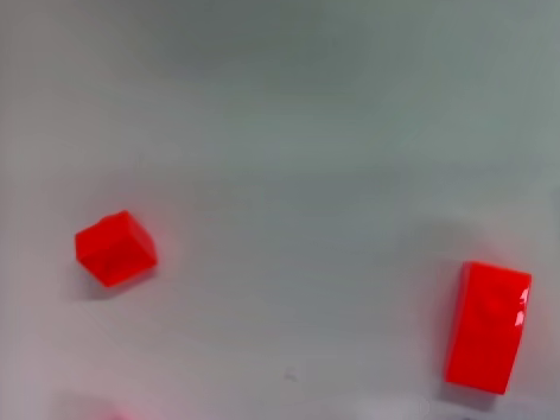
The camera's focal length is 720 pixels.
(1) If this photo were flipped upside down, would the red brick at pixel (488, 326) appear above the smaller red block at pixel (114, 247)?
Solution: yes
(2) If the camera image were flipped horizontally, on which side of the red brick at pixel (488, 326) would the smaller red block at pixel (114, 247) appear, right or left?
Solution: right
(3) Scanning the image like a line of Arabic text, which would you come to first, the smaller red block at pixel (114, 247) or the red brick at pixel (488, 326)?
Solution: the red brick
